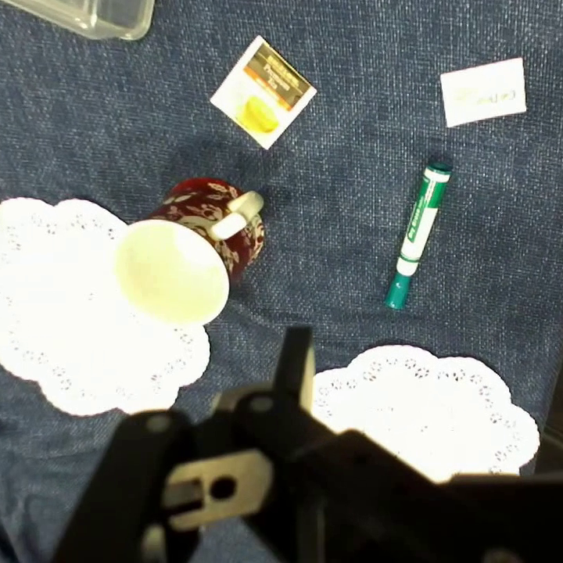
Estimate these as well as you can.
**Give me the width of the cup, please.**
3.0 inches

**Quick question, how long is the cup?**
4.8 inches

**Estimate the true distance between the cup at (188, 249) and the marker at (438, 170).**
7.7 inches

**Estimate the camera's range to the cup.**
16.5 inches

